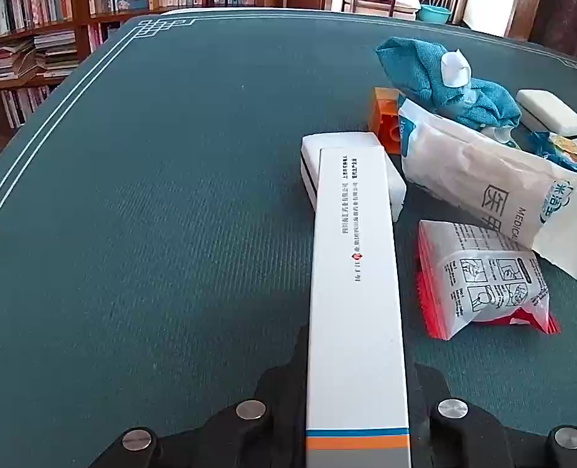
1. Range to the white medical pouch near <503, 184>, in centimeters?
About 15.6 cm.
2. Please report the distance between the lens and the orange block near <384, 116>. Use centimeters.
That's 22.7 cm.
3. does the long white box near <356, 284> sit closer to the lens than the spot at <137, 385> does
yep
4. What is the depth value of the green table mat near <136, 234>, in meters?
0.198 m or so.
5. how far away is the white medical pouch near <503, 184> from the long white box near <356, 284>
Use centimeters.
I get 11.0 cm.
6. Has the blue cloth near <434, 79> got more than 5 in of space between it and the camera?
yep
